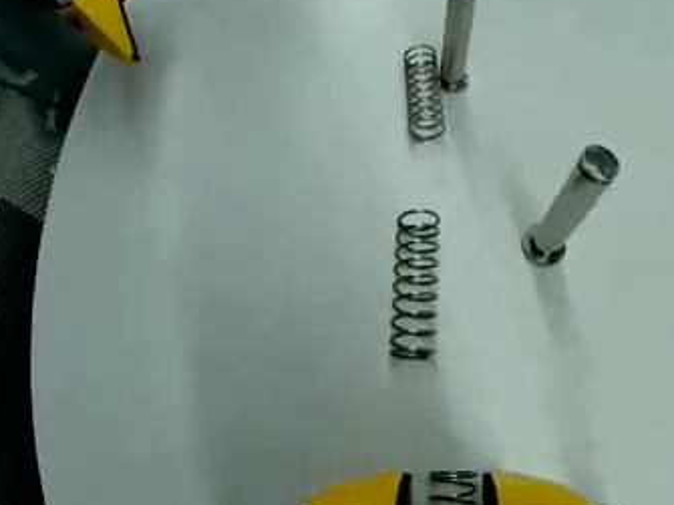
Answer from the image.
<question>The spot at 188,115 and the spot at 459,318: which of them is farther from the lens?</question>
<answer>the spot at 188,115</answer>
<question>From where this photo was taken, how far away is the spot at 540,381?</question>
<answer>127 mm</answer>
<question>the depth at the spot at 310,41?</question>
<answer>213 mm</answer>
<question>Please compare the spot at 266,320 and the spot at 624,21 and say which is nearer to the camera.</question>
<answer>the spot at 266,320</answer>
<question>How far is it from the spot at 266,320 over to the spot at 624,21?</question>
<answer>274 mm</answer>
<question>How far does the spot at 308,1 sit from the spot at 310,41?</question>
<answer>45 mm</answer>
